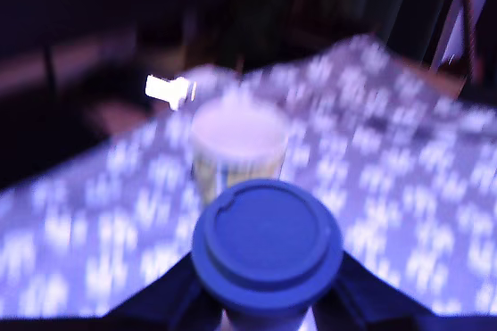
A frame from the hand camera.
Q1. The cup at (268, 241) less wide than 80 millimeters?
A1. Yes

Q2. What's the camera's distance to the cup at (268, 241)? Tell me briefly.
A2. Roughly 94 millimeters from the viewpoint.

